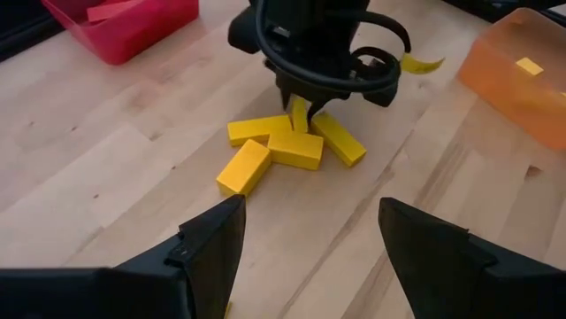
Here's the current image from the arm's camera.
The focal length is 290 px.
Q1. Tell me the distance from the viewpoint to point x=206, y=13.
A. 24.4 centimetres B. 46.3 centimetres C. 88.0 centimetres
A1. B

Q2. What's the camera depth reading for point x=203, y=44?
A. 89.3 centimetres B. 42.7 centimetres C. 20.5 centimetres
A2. B

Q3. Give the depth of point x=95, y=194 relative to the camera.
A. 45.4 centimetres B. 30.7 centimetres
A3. B

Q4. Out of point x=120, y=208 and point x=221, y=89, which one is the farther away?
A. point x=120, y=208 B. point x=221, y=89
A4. B

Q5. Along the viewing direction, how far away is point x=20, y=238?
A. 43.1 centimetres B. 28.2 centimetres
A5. B

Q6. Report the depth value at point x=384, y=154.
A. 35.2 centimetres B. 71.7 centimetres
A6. A

